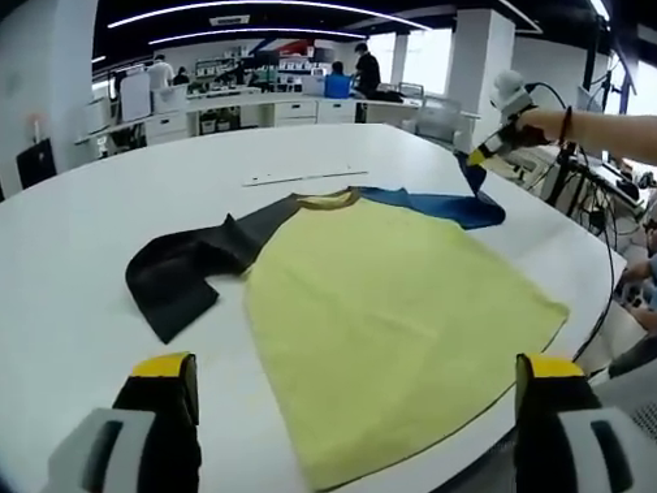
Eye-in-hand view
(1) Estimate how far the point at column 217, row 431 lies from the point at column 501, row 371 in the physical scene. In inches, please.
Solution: 10.5 in
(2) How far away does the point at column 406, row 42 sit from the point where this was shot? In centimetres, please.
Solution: 496.2 cm
